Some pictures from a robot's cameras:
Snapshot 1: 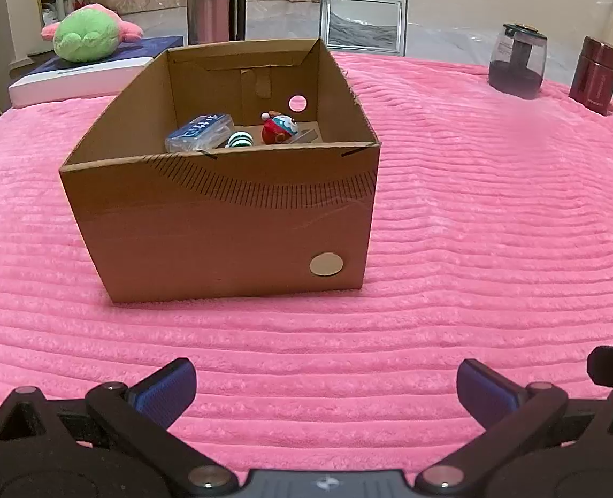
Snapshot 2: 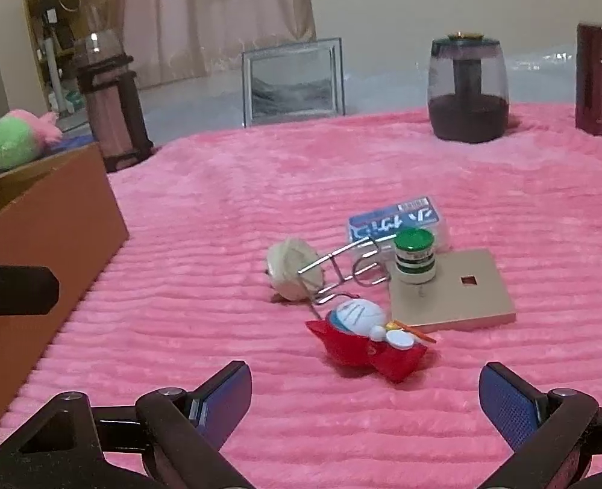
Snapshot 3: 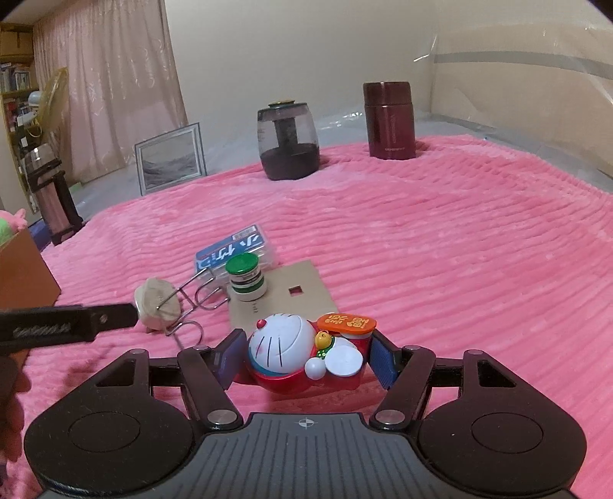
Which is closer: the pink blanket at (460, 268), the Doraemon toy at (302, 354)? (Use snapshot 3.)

The Doraemon toy.

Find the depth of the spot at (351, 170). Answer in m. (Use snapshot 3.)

0.537 m.

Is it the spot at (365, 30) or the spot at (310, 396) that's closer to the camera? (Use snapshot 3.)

The spot at (310, 396).

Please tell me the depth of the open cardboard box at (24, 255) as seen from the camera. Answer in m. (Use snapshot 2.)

0.360 m.

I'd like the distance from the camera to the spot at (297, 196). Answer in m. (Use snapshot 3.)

0.443 m.

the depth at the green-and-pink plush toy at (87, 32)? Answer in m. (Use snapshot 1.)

0.658 m.

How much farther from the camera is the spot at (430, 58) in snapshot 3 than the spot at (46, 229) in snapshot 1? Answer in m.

0.740 m.

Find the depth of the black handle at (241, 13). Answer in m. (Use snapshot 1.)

0.736 m.

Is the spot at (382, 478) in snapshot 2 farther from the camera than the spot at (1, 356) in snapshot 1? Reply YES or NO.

NO.

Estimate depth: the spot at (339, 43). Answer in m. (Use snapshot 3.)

1.054 m.

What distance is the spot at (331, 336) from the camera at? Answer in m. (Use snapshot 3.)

0.122 m.

